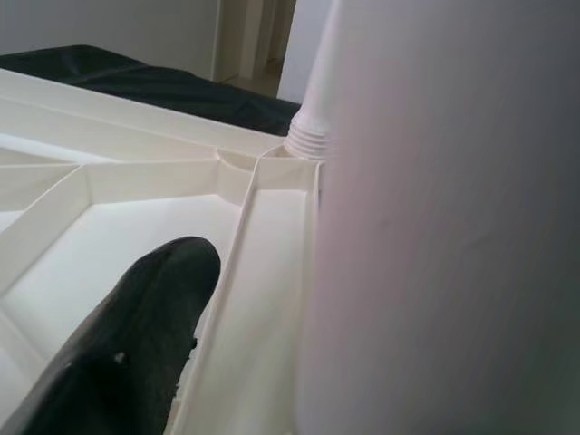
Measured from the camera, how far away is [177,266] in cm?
7.8

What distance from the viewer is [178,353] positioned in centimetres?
8.3

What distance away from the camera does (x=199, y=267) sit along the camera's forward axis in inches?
3.47
